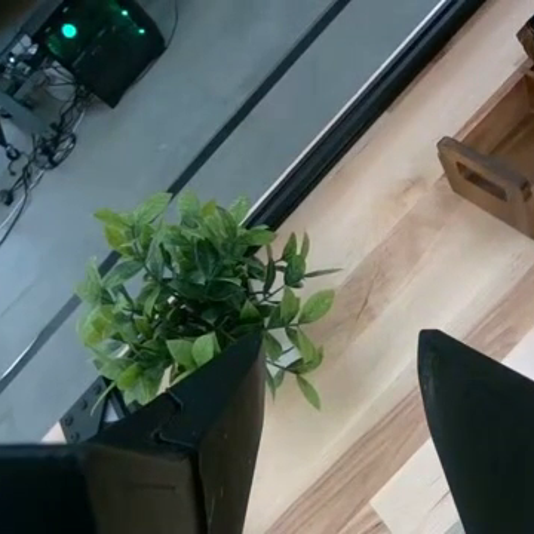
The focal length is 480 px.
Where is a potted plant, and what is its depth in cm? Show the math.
Position in the image: (190, 294)
Edge pixels: (80, 297), (331, 302)
Apparent span = √((331 − 80)² + (302 − 297)²) = 251 px
Real span ≈ 15.6 cm
Depth = focal length × real span ÷ apparent span = 480 × 15.6 ÷ 251 = 29.8 cm
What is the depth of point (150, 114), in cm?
240.1
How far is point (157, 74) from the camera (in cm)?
251.7
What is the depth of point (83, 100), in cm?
277.8
